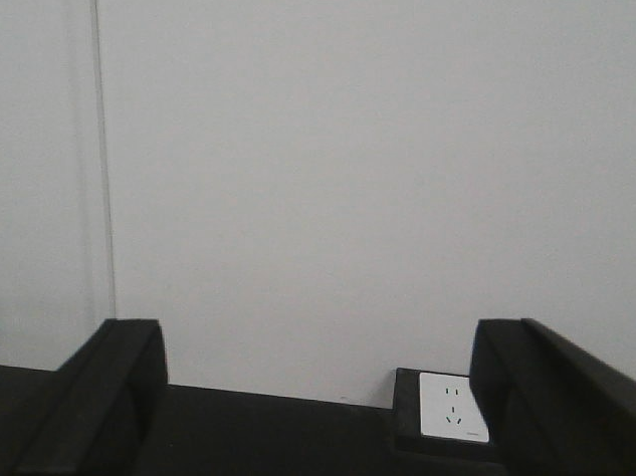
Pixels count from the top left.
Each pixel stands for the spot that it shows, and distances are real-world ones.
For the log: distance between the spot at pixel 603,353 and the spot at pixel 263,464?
about 47.8 centimetres
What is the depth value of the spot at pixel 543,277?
about 67.6 centimetres
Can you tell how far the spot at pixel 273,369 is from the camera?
about 75.0 centimetres
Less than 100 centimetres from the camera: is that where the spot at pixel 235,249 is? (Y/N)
Y
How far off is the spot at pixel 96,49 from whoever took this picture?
about 65.5 centimetres
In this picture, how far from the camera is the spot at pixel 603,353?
about 69.4 centimetres
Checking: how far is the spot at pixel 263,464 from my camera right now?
about 61.6 centimetres
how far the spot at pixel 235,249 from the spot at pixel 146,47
about 29.4 centimetres
